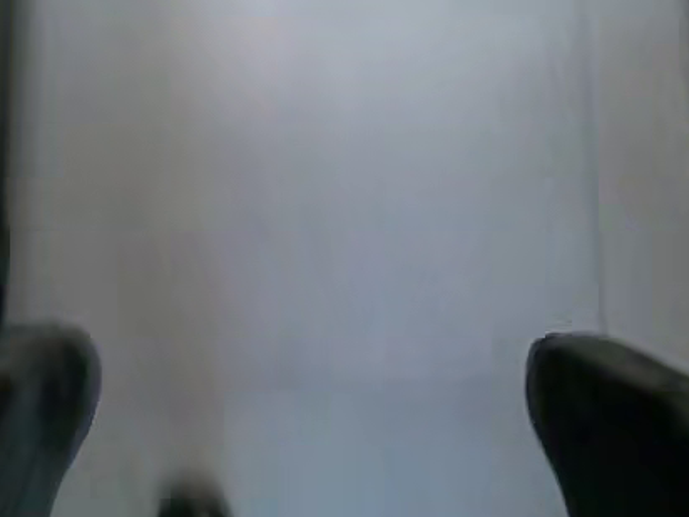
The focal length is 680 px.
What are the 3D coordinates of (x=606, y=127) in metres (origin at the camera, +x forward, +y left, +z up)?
(0.772, -0.280, 0.139)

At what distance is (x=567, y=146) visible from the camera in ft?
2.501

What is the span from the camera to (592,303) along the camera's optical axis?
2.284 ft

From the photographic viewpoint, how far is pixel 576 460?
9.1 centimetres

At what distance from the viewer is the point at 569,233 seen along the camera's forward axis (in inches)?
28.40

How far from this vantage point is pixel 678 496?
0.072m

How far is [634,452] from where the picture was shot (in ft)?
0.257

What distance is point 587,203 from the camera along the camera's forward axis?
0.735m

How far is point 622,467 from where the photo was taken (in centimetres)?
8.1

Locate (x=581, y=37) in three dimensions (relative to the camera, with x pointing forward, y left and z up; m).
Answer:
(0.800, -0.261, 0.245)

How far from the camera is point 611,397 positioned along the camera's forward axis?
0.083 metres
